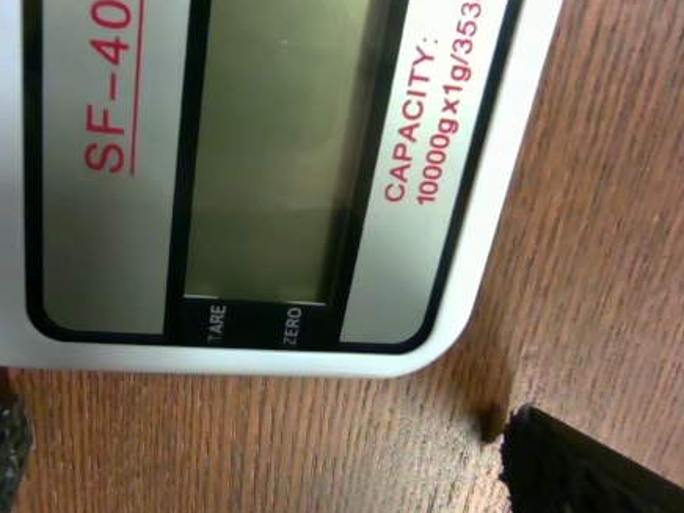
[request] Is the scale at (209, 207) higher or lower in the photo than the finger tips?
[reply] higher
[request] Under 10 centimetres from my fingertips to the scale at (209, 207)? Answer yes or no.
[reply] yes
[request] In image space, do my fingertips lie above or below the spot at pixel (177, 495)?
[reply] above
